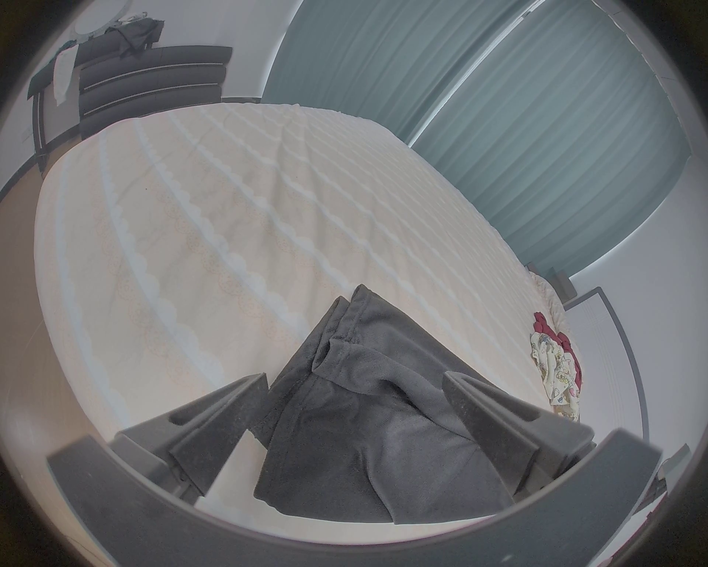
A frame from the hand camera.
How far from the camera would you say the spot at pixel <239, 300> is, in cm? It's roughly 15.2 centimeters from the lens.
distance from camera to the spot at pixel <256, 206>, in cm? I'd say 21.2 centimeters.
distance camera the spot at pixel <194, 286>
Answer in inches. Roughly 5.3 inches.
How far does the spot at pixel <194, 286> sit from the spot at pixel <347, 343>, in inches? Roughly 5.8 inches in a straight line.
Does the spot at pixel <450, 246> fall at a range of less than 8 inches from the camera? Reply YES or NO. NO.
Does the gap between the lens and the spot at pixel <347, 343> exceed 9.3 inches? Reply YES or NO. NO.
